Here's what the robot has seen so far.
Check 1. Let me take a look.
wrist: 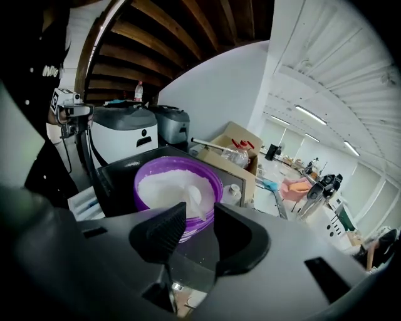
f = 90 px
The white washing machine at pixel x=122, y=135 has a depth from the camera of 18.5 in.
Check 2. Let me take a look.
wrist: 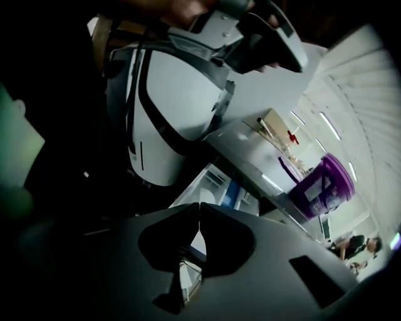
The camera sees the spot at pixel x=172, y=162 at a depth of 20.3 in.
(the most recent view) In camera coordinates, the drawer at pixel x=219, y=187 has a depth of 7.8 in.
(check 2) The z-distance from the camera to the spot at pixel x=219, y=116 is 43.7 in.
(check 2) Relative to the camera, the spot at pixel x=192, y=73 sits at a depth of 10.4 in.
